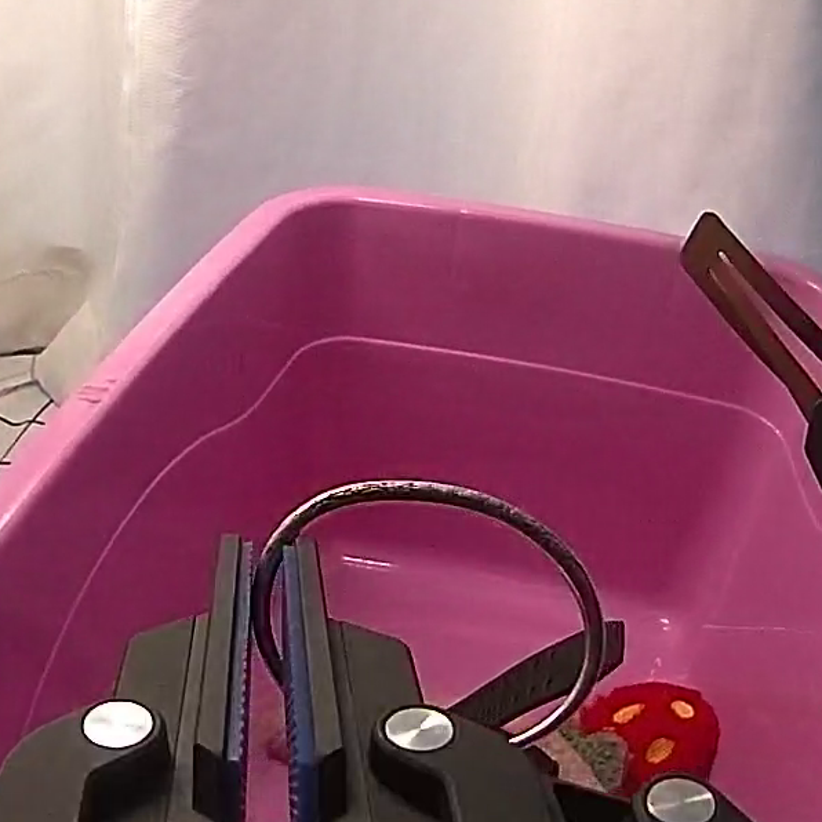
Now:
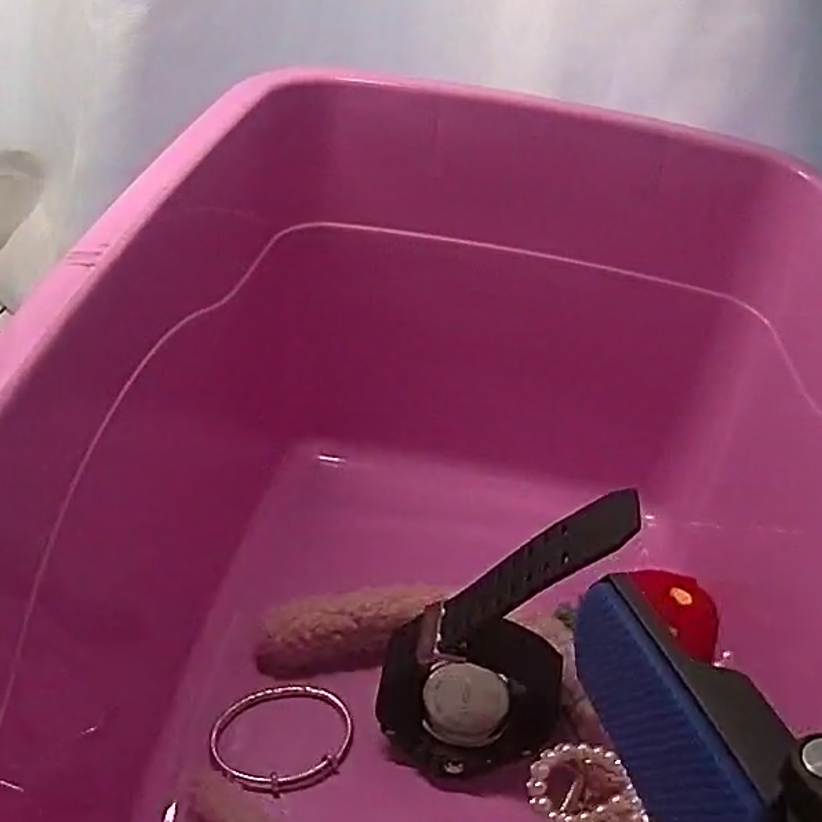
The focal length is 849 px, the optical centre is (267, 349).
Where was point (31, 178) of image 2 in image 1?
[80, 275]
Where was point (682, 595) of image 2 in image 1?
[683, 708]
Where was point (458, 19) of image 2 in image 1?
[486, 130]
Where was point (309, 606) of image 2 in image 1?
hidden
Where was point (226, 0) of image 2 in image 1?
[257, 116]
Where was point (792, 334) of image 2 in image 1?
[803, 447]
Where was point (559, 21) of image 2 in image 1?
[580, 133]
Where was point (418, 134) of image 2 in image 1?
[438, 251]
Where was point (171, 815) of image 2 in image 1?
out of view
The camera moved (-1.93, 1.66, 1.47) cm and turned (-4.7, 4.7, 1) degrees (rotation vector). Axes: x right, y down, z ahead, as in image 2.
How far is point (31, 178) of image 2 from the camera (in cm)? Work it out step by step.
Same point in image 1: (80, 275)
Lens distortion: too large to triangulate
Estimated depth ≈ 52.5 cm
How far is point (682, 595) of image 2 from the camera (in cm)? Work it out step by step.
Same point in image 1: (683, 708)
Lens distortion: too large to triangulate
Estimated depth ≈ 30.6 cm
